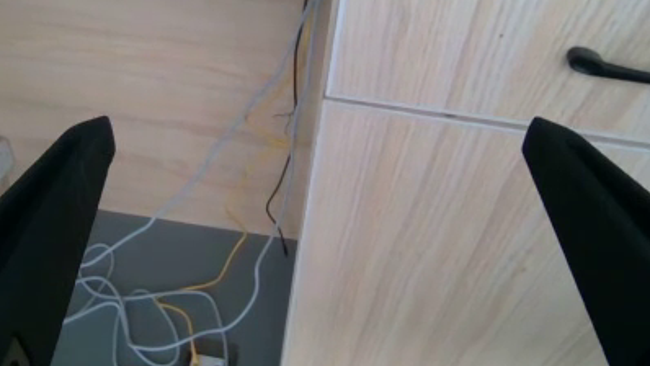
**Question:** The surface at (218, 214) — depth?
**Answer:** 1270 millimeters from the camera.

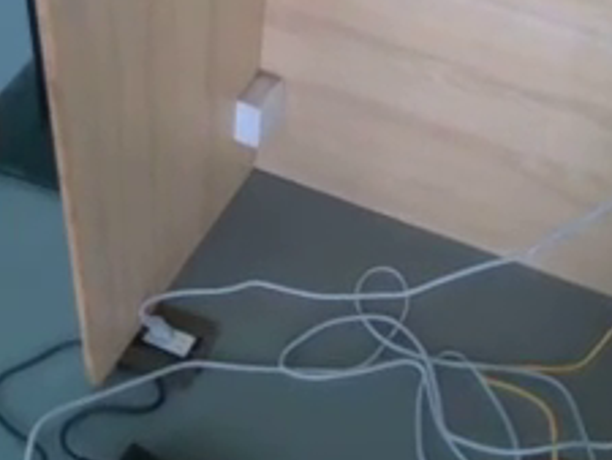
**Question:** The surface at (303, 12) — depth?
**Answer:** 1206 millimeters from the camera.

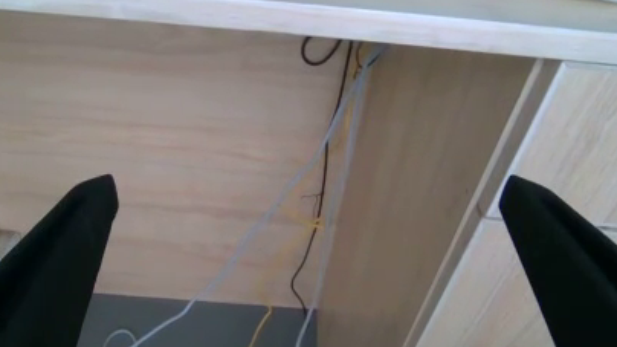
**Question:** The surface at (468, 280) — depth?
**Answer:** 444 millimeters from the camera.

